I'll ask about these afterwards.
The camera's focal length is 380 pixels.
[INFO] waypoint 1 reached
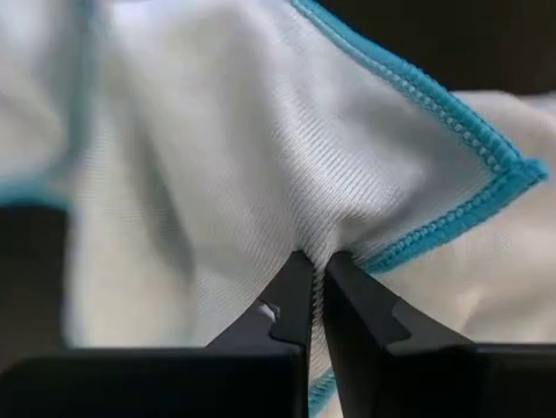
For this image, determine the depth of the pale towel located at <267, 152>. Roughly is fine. 109 millimeters.
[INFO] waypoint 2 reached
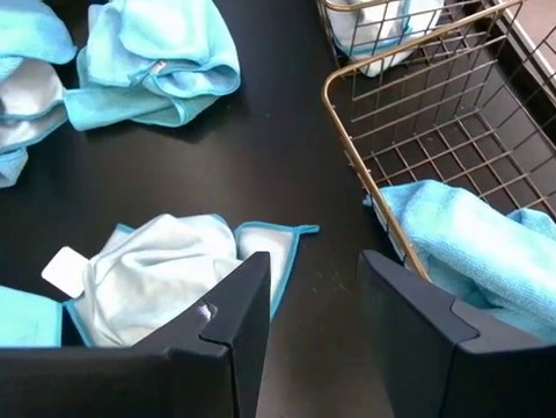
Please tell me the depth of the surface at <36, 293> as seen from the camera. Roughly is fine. 372 millimeters.
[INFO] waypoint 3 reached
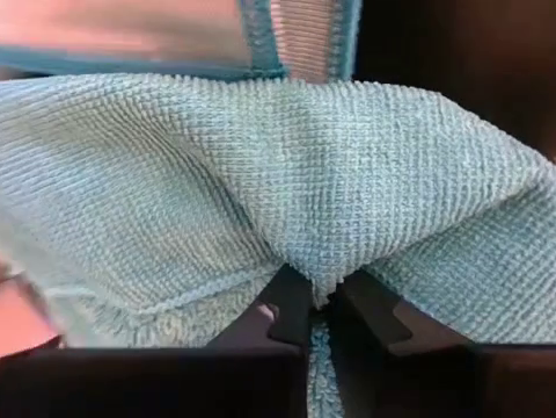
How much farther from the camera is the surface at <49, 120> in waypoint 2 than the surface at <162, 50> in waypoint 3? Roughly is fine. 326 millimeters.
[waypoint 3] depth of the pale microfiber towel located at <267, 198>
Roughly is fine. 91 millimeters.
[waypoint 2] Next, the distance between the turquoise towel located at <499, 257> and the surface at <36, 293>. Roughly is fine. 410 millimeters.
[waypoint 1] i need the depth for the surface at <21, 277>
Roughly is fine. 179 millimeters.
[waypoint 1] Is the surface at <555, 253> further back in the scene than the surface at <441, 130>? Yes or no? Yes.
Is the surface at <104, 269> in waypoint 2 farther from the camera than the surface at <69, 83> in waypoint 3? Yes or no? Yes.
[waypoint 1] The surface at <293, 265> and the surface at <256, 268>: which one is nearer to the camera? The surface at <293, 265>.
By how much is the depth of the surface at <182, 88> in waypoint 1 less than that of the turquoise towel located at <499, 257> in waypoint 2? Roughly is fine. 138 millimeters.
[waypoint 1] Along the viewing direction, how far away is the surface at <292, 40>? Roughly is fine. 117 millimeters.
